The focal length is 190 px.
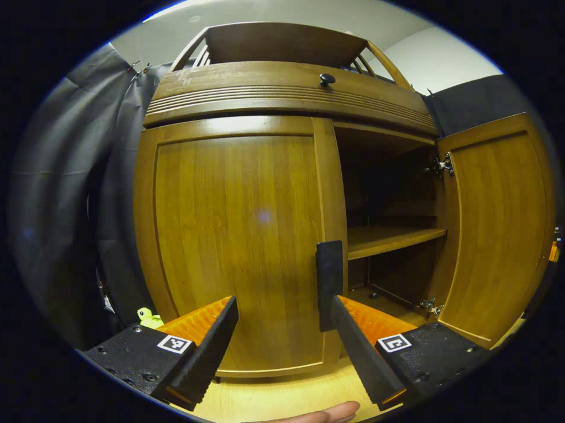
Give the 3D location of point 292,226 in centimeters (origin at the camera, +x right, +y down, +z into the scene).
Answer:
(1.2, 2.0, 22.5)

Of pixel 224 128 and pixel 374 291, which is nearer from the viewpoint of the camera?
pixel 224 128

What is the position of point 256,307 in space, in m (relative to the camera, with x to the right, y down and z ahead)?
(-0.034, 0.141, 0.213)

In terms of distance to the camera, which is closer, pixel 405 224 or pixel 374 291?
pixel 405 224

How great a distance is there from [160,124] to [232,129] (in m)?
0.109

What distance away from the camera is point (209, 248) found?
7.99 inches

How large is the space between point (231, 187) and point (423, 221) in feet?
1.458

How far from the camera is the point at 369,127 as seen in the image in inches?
10.27

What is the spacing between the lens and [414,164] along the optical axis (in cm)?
38.1

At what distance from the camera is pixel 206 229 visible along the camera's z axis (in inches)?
7.99

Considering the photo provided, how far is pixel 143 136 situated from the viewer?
0.183 m

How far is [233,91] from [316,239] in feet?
0.868

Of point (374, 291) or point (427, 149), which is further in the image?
point (374, 291)

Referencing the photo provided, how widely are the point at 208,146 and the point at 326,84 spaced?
22.2 cm

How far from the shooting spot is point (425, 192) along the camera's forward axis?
35.7 centimetres

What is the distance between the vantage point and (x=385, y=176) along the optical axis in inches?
20.12

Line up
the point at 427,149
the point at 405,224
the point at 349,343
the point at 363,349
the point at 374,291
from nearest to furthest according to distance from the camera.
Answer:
1. the point at 363,349
2. the point at 349,343
3. the point at 427,149
4. the point at 405,224
5. the point at 374,291

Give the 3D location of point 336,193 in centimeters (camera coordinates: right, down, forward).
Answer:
(7.1, -2.7, 23.6)

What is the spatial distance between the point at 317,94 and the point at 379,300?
2.163 ft

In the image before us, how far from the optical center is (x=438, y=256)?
31.4cm

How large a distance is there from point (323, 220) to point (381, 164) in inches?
17.04

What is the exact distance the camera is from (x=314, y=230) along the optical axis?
0.230 m

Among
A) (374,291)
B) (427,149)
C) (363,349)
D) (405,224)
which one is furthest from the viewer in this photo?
(374,291)
